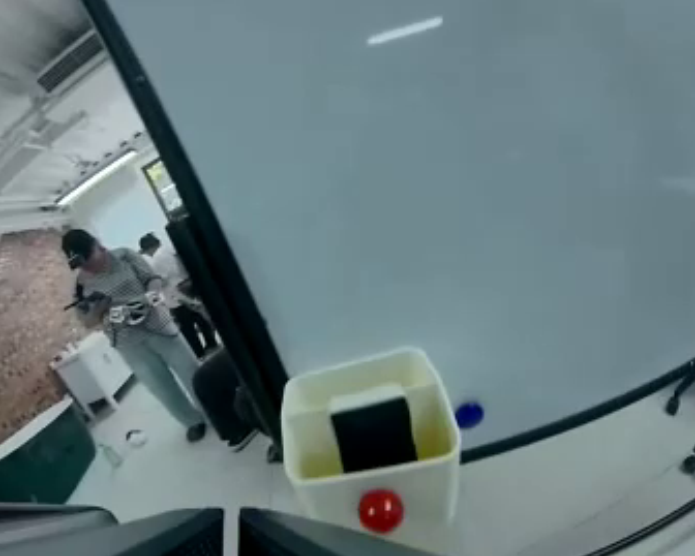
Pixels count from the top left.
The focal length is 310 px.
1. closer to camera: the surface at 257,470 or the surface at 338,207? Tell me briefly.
The surface at 338,207 is closer to the camera.
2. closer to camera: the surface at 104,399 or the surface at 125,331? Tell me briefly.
The surface at 125,331 is closer to the camera.
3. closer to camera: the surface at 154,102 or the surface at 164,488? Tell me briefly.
The surface at 154,102 is closer to the camera.
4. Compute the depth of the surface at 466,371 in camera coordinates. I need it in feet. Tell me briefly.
The surface at 466,371 sits about 1 foot away.
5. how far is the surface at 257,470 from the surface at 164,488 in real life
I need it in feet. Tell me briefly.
Straight line: 2 feet.
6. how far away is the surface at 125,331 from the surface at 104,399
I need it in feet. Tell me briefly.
~6 feet
